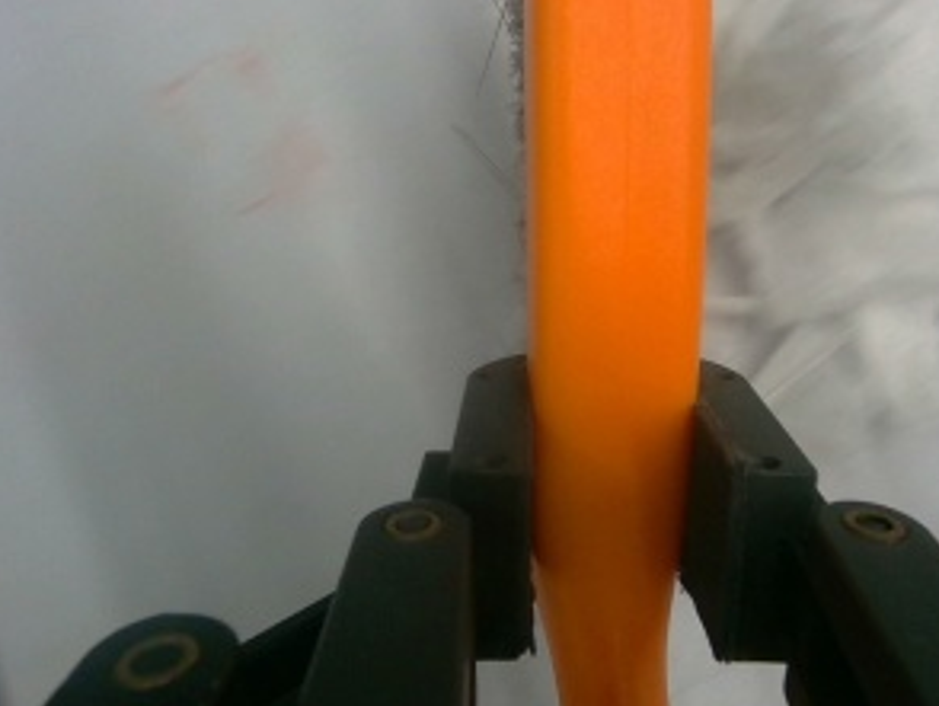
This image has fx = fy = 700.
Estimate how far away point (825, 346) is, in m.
0.17
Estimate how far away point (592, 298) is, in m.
0.09
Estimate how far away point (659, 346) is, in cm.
8.7
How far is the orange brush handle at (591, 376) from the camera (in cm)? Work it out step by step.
Actual size ≈ 2.0 cm
Endpoints: (534, 376), (694, 376)
Size in the image = 694 − 534 = 160 px
Distance = focal length × actual size ÷ size in the image = 700 × 2.0 ÷ 160 = 8.8 cm
